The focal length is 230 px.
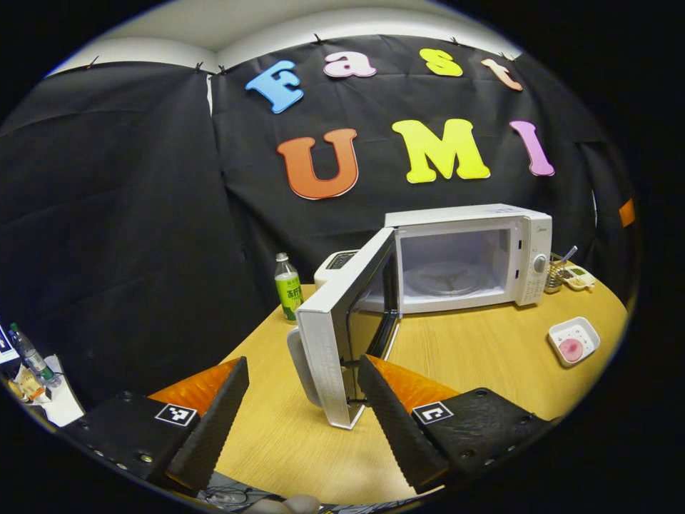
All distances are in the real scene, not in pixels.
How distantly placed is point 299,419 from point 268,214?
2.412ft

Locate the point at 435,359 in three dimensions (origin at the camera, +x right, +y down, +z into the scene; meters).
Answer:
(0.171, 0.200, 0.342)

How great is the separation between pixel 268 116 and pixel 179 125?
35.9cm

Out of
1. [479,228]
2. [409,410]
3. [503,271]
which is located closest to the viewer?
[409,410]

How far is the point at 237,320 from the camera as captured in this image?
797mm

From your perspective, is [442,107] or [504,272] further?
[442,107]

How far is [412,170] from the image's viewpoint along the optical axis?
72.4cm

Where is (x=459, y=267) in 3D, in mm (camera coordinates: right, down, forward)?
(327, 30, 574)

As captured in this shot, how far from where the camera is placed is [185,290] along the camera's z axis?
633mm

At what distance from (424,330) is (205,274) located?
0.715 metres

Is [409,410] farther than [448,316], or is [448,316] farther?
[448,316]

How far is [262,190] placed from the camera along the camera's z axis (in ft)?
2.542

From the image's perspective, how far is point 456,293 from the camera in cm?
48.6

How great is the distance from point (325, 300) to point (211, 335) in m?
0.762

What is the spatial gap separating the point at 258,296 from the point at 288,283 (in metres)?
0.432

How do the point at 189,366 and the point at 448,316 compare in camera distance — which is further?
the point at 189,366

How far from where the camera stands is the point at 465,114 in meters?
0.624

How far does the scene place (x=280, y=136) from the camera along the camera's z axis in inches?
28.73

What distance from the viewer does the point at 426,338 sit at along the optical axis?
1.339 feet

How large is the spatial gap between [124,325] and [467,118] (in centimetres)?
147.2

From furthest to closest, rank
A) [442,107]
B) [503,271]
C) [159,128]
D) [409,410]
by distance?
1. [442,107]
2. [159,128]
3. [503,271]
4. [409,410]

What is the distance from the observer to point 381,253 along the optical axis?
0.321 meters

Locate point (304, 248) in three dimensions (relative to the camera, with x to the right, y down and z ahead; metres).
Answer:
(-0.136, -0.037, 0.809)
